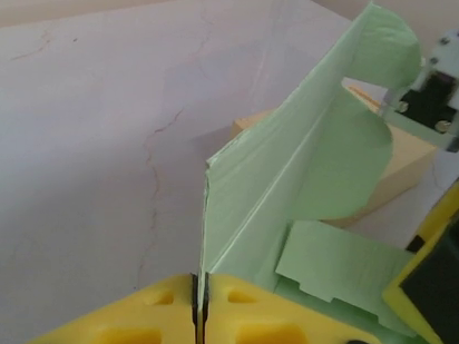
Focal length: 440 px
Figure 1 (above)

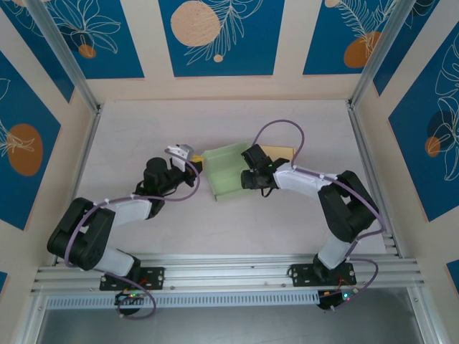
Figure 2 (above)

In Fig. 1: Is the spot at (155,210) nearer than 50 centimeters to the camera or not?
yes
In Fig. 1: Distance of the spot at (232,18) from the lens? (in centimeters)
60.1
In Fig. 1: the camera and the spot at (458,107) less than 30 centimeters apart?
yes
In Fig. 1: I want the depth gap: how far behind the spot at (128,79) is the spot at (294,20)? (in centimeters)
21.7
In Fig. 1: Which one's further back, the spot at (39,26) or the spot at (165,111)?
spot at (39,26)
